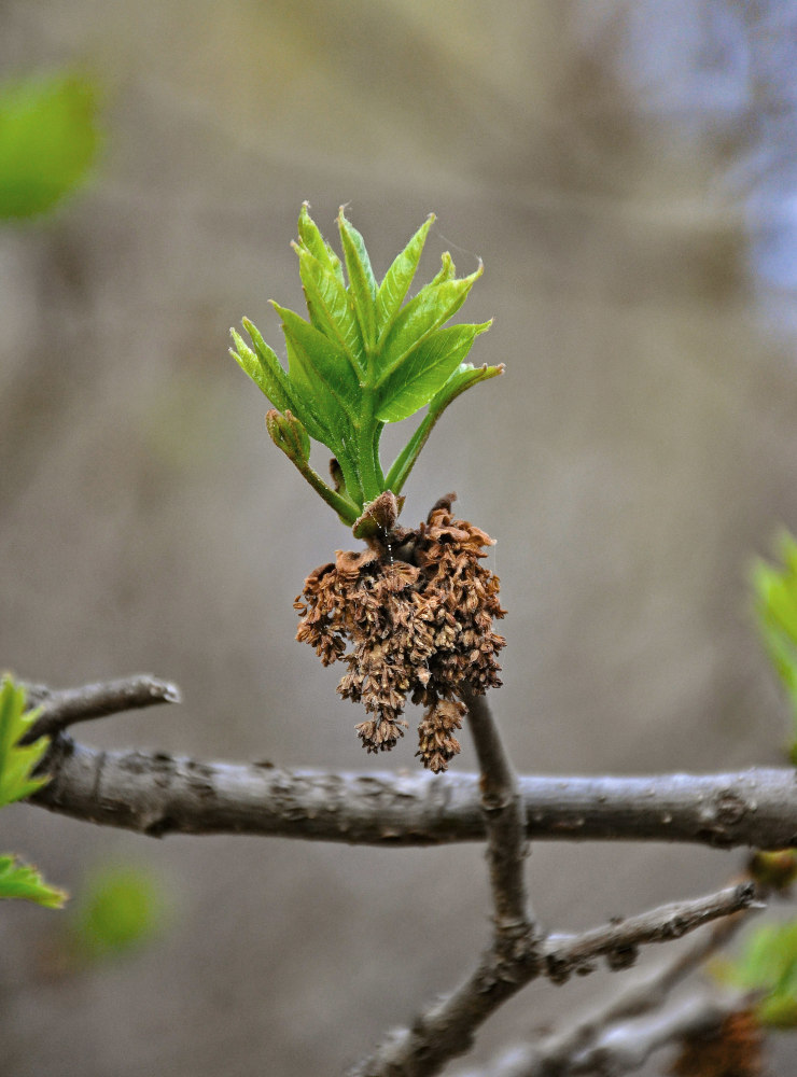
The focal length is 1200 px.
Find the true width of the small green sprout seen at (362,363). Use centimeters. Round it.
It's about 3cm across.
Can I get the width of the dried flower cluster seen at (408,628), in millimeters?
Close to 24mm.
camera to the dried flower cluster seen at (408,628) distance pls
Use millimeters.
140mm, roughly.
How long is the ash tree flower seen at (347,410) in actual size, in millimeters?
It comes to about 68mm.
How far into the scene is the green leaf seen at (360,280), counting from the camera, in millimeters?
Approximately 146mm.
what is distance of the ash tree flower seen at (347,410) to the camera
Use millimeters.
Looks like 151mm.
